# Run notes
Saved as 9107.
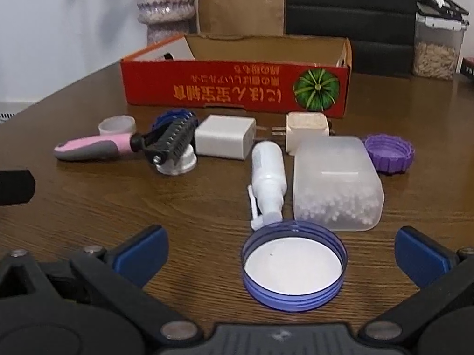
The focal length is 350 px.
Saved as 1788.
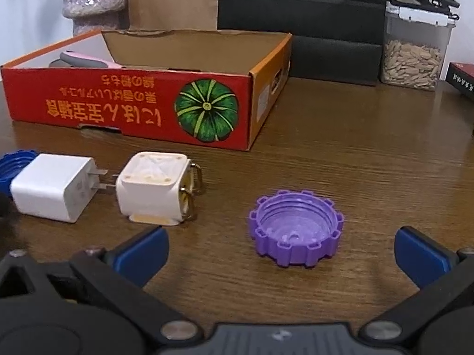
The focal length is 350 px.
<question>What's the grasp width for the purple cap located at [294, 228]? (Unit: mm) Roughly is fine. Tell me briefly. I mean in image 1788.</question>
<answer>Approximately 53 millimeters.</answer>
